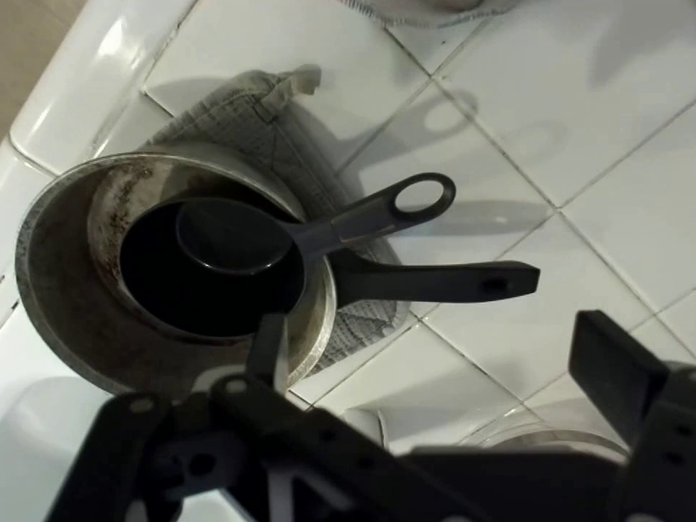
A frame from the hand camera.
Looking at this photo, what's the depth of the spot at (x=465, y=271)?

approx. 28.7 cm

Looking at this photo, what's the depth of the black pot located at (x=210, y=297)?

approx. 33.4 cm

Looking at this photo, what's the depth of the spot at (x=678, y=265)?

approx. 34.7 cm

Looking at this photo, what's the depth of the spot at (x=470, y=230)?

approx. 33.6 cm

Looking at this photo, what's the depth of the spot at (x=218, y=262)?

approx. 33.1 cm

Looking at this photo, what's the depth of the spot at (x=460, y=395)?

approx. 40.6 cm

